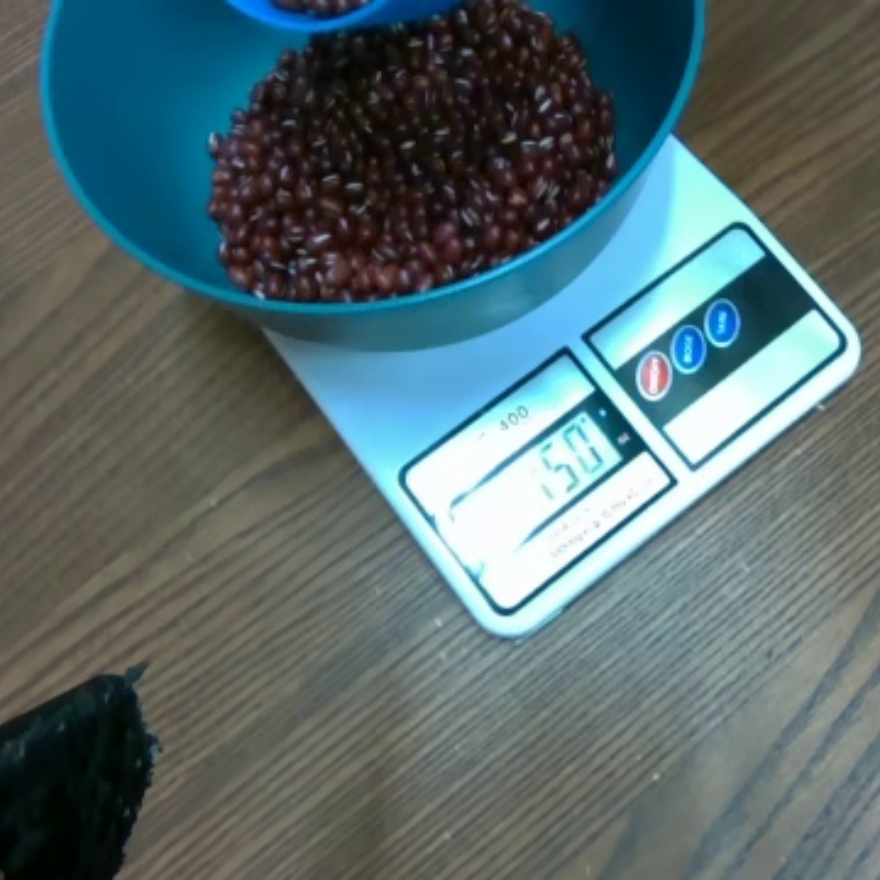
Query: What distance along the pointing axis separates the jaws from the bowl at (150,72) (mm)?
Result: 183 mm
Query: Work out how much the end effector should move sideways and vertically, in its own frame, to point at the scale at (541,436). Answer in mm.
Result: right by 2 mm, down by 35 mm
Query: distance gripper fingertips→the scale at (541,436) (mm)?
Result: 156 mm
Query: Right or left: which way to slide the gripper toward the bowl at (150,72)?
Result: left
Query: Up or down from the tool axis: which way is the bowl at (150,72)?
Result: up
